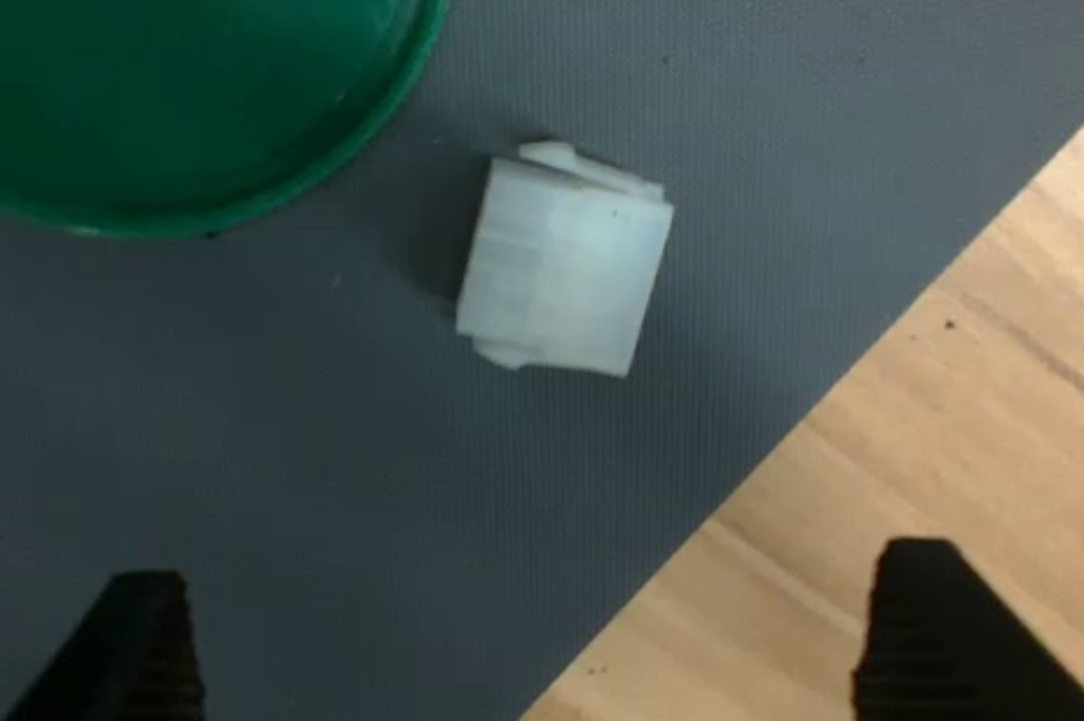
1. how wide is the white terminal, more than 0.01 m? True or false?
true
